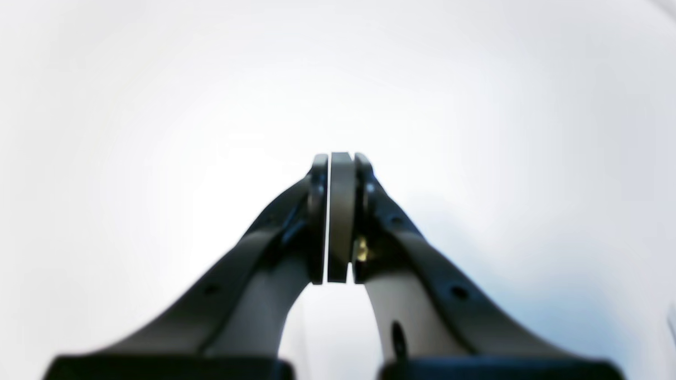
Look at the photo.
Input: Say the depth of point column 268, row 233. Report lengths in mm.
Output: 79
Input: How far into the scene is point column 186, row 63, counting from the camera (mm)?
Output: 252
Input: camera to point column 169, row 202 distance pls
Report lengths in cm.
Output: 21
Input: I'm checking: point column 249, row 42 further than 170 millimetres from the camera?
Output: Yep.
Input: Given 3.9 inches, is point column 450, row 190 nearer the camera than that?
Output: Nope.
